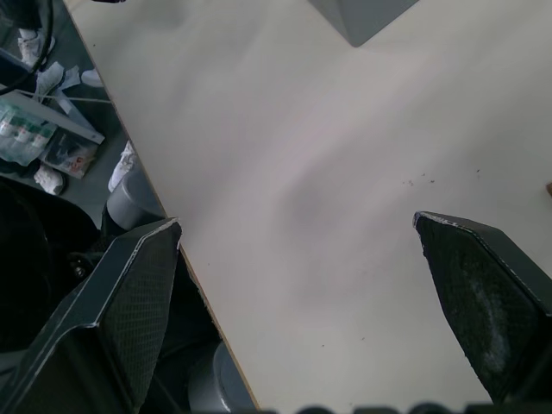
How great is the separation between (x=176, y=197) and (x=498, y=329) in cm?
19.2

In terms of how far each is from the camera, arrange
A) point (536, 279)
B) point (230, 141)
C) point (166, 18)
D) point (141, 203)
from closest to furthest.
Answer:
point (536, 279) → point (230, 141) → point (166, 18) → point (141, 203)

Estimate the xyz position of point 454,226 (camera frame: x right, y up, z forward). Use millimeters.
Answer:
(43, -6, 82)

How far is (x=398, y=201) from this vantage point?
0.510ft

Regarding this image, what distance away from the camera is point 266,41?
0.221 meters

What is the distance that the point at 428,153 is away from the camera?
156 mm

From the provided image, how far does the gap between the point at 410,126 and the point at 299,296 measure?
9.8 centimetres

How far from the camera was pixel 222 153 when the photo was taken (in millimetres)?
212

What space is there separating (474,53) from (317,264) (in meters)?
0.124

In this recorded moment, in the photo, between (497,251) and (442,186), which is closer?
(497,251)

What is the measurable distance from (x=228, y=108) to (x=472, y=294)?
0.597 ft

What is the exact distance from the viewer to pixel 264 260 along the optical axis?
18.0cm

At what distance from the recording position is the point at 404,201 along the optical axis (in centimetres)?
15.4

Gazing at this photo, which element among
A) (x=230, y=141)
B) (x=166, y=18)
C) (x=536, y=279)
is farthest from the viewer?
(x=166, y=18)

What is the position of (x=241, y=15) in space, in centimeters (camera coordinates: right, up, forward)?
(-2.5, 13.1, 23.8)

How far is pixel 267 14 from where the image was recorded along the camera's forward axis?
0.747ft

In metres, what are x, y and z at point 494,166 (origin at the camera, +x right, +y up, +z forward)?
(0.091, 0.015, 0.143)

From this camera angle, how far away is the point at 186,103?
239mm

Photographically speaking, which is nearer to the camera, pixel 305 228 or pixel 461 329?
pixel 461 329

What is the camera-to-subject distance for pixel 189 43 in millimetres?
256

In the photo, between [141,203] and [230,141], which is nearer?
[230,141]

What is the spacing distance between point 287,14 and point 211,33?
0.200ft

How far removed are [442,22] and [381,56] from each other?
0.105 ft
